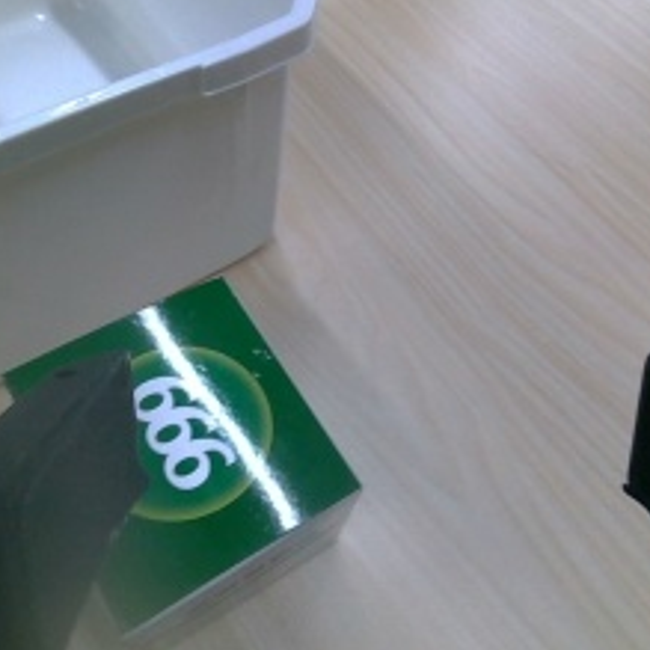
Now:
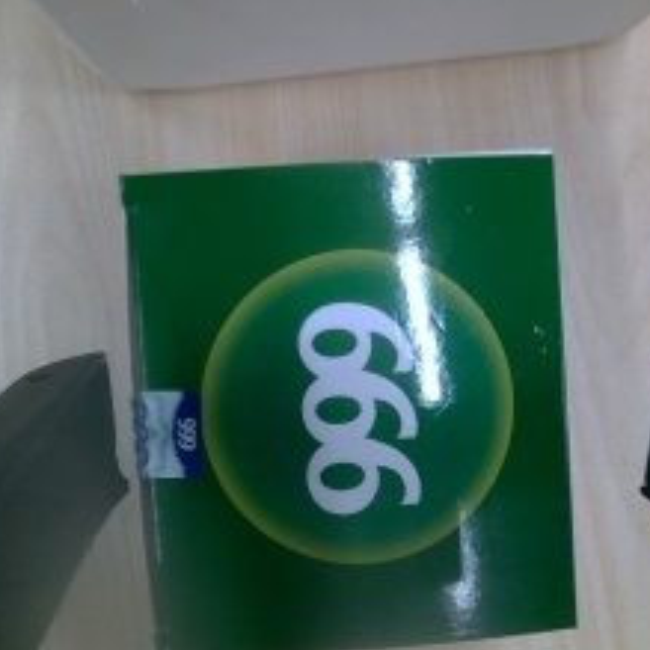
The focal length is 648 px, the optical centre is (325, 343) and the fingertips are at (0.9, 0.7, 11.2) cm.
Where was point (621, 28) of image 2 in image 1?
[267, 234]
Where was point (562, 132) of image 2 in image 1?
[268, 299]
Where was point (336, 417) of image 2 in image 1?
[169, 437]
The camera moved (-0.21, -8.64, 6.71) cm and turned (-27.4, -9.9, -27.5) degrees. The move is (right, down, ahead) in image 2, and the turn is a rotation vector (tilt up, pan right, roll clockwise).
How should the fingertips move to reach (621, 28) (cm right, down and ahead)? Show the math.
Match in image 1: (267, 234)
Lens distortion: small
Corrected for the turn = (267, 234) rotated by (27.4, 9.9, 27.5) degrees = (535, -123)
Disparity in y = -123 - 28 = -151 px
Pixels from centre = -123 - 343 = -466 px
Depth = (focal length * move down - pixels from centre * move ahead) / disparity = (648 * (-8.64) - (-466) * 6.71) / (-151) = (-5598.72 - (-3126.86)) / (-151) = -2471.86 / (-151) = 16.4 cm
Right of the camera ~ 7.6 cm
Down from the camera ~ -8.1 cm
From the fingertips = (right, down, depth) - fingertips = (7.6, -8.1, 16.4) - (0.9, 0.7, 11.2) = (6.7, -8.8, 5.2) cm
Would closing now pinch that exact spot? no
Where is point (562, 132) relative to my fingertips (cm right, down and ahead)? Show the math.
Match in image 1: (268, 299)
Lens distortion: small
Corrected for the turn = (268, 299) rotated by (27.4, 9.9, 27.5) degrees = (493, -36)
Disparity in y = -36 - 132 = -168 px
Pixels from centre = -36 - 343 = -379 px
Depth = (focal length * move down - pixels from centre * move ahead) / disparity = (648 * (-8.64) - (-379) * 6.71) / (-168) = (-5598.72 - (-2543.09)) / (-168) = -3055.63 / (-168) = 18.2 cm
Right of the camera = (x - centre x) * depth / focal length = (562 - 325) * 18.2 / 648 = 6.7 cm
Down from the camera = (y - centre y) * depth / focal length = (132 - 343) * 18.2 / 648 = -5.9 cm
From the fingertips = (right, down, depth) - fingertips = (6.7, -5.9, 18.2) - (0.9, 0.7, 11.2) = (5.8, -6.6, 7.0) cm
Would closing now pinch that exact spot? no
